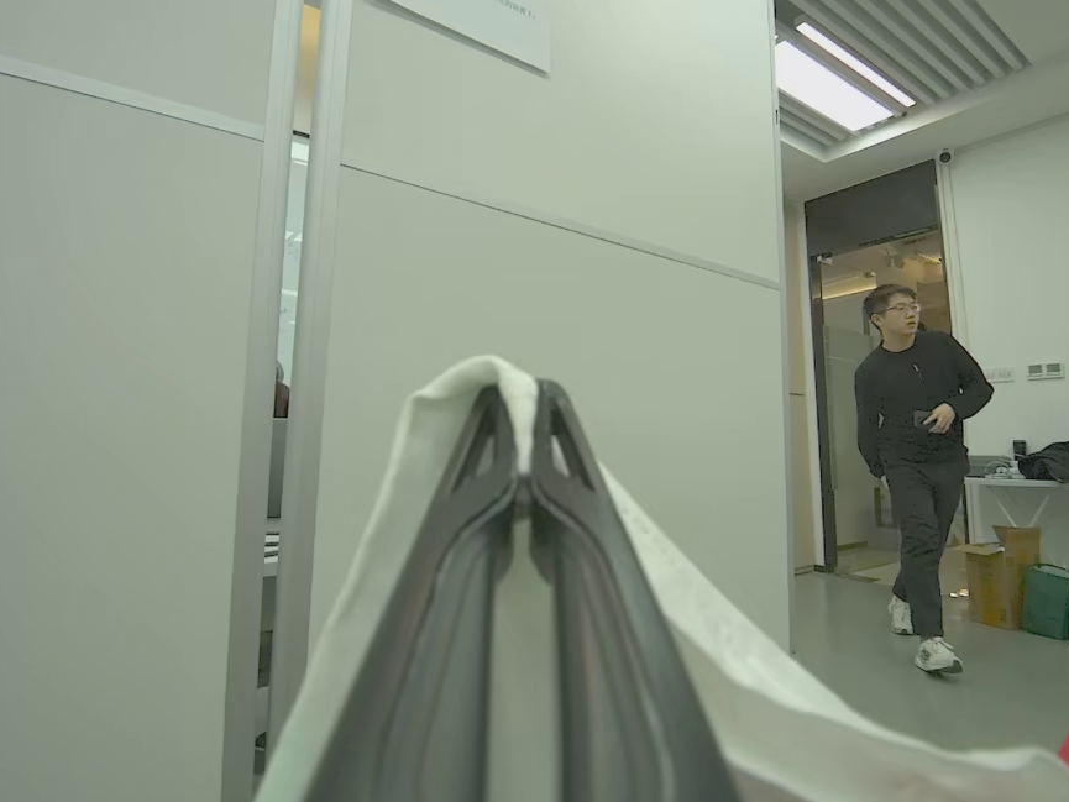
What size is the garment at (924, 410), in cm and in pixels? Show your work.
Physical size: about 49.6 cm
Endpoints: (909, 347), (936, 461)
Size in pixels = sqrt((936 - 909)^2 + (461 - 347)^2) = 117 px
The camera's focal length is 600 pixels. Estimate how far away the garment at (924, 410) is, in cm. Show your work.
Distance from the camera = focal length * physical size / size in pixels = 600 * 49.6 / 117 = 254.4 cm
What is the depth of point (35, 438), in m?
0.528
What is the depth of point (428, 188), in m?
0.775
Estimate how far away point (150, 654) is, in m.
0.569
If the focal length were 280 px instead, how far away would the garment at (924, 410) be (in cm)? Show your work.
Distance from the camera = focal length * physical size / size in pixels = 280 * 49.6 / 117 = 118.7 cm
